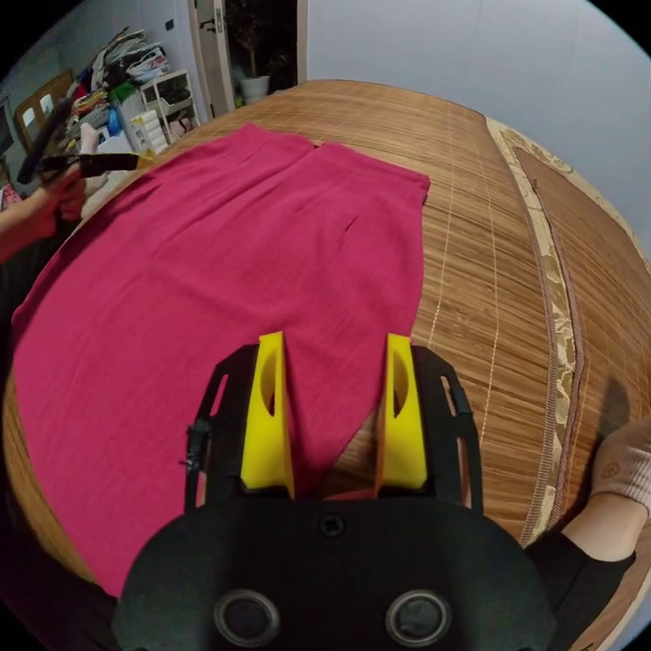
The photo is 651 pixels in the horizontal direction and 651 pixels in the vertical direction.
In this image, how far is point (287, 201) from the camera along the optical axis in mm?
318

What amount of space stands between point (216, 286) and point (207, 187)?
0.739 ft

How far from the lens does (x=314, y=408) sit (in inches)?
7.78

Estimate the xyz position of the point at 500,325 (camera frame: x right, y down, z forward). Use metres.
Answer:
(0.205, -0.005, 0.232)

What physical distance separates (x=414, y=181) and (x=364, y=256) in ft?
0.625

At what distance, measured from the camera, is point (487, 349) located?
0.219 m

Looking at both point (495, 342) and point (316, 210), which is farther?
point (316, 210)

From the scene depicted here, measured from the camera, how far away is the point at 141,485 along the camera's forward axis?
15.5 centimetres

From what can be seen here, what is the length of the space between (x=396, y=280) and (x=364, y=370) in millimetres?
113

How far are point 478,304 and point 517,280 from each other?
9.7 cm

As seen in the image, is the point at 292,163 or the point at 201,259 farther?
the point at 292,163

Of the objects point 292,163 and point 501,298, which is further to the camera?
point 292,163

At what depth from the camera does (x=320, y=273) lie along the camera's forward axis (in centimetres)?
26.1

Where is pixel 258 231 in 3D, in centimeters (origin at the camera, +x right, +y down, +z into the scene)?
(-8.7, -12.2, 29.0)

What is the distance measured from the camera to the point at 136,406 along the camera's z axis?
0.624 feet

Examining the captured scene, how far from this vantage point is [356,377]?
20.9 centimetres

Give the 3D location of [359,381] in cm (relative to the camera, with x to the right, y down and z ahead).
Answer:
(3.1, 5.0, 20.8)

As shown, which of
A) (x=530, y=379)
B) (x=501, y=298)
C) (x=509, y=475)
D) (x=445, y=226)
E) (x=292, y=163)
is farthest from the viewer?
(x=292, y=163)

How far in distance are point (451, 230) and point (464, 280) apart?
0.096 meters

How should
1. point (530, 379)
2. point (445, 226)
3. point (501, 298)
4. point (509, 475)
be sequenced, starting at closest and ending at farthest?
point (509, 475)
point (530, 379)
point (501, 298)
point (445, 226)

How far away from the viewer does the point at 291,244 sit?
280 millimetres

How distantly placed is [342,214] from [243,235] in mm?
133

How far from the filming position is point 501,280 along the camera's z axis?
26.3 centimetres
